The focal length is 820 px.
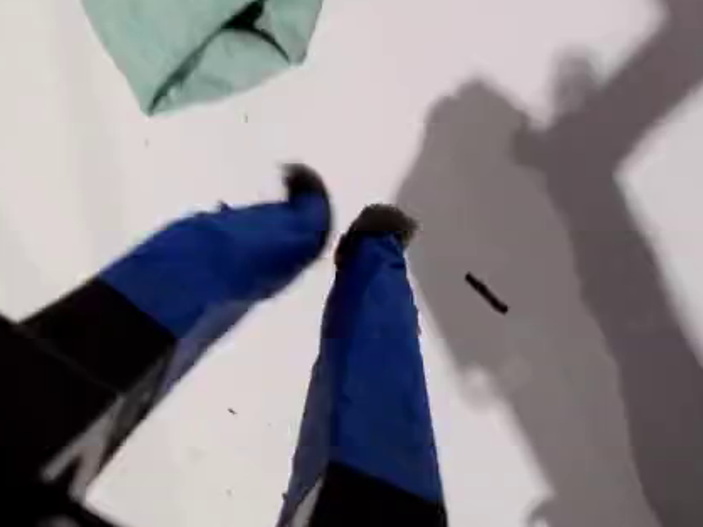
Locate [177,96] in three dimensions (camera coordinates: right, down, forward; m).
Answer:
(-0.062, -0.060, 0.296)

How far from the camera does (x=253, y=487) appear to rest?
0.306 m

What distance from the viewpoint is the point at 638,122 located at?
0.216 meters

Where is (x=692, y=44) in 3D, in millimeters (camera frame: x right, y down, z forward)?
(83, -53, 206)

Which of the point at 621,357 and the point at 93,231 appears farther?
the point at 93,231

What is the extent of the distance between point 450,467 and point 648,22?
0.139 metres

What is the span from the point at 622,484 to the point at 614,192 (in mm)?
79

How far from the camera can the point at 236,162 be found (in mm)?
290

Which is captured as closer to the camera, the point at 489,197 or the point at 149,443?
the point at 489,197

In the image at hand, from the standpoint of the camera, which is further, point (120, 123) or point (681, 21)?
point (120, 123)

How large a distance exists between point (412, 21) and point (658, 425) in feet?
0.437

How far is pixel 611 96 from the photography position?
0.219 meters

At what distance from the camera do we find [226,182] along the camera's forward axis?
0.294 meters

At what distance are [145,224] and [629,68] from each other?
0.615 ft

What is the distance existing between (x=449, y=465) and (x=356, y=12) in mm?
143

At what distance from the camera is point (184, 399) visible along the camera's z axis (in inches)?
12.63

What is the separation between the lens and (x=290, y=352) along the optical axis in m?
0.288

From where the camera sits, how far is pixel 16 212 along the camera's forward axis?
36.6 cm

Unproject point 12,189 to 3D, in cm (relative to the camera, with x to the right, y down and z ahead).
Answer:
(-14.9, -3.3, 36.5)

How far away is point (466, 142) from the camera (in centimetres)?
24.2
